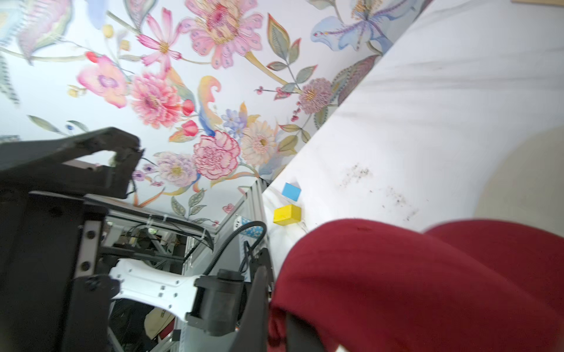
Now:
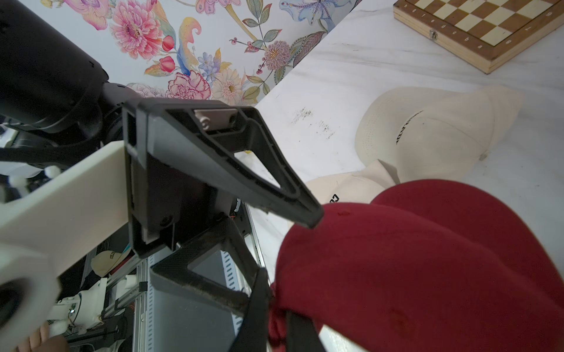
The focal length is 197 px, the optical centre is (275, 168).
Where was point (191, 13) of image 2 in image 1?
[207, 71]
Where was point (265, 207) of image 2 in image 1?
moved
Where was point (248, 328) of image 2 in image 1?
on the gripper
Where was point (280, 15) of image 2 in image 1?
[314, 48]
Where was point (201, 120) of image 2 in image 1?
moved
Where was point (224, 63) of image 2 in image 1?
[251, 117]
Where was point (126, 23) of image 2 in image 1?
[144, 96]
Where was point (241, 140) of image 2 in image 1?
moved
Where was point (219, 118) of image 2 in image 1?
moved
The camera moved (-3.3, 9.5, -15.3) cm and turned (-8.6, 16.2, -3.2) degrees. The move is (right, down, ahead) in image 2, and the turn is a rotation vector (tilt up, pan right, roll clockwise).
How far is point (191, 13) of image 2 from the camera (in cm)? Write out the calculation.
Match in image 1: (207, 71)
Lens distortion: small, but non-square pixels can throw off triangulation
Estimated depth ≈ 48.8 cm
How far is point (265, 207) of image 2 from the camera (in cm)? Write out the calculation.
Match in image 1: it moved, so can't triangulate
Estimated depth ≈ 7.7 cm
